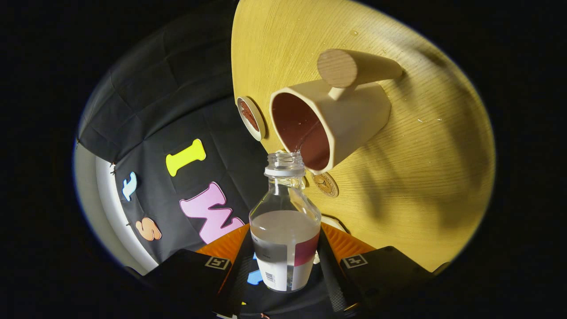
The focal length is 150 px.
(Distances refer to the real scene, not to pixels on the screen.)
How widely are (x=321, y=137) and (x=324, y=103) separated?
0.252ft

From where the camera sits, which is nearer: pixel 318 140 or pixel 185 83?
pixel 318 140

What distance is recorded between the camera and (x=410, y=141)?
12.5 cm

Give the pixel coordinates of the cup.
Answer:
(330, 119)

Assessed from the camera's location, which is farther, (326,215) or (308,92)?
(326,215)

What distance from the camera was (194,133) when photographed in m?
0.768

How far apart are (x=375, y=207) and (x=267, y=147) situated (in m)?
0.500

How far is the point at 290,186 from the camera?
0.112 meters

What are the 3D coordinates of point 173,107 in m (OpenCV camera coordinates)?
(-0.786, -0.456, 0.685)

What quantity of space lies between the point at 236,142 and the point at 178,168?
41.0cm

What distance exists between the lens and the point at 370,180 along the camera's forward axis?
223 mm

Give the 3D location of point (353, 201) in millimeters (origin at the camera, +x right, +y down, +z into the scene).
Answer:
(150, 95, 296)

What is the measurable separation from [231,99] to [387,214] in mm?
1114

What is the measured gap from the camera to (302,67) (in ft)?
0.642

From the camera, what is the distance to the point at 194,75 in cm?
59.8

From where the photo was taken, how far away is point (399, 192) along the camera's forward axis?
0.574ft

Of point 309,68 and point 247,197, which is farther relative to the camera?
point 247,197

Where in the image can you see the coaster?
[251, 118]

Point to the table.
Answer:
[421,155]

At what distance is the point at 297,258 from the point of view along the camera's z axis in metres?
0.096

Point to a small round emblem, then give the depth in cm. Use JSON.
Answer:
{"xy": [326, 183], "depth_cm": 34.6}
